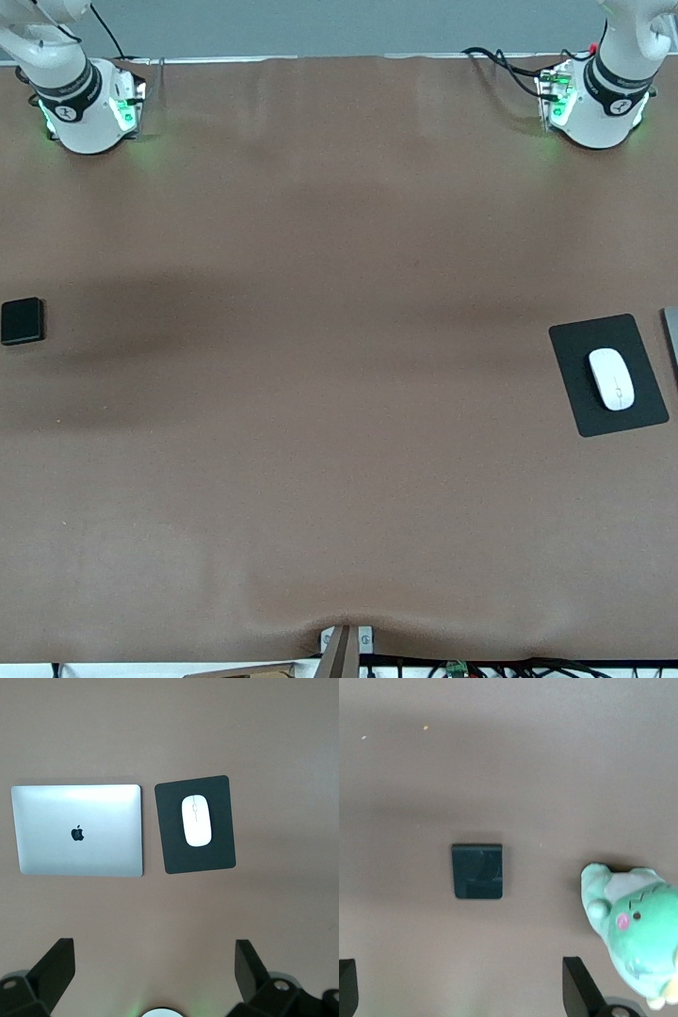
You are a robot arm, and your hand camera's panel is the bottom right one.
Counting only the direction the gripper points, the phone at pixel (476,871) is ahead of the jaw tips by 32.9 centimeters.
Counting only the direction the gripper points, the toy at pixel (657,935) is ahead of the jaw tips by 16.1 centimeters.
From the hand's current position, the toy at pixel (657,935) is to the right.
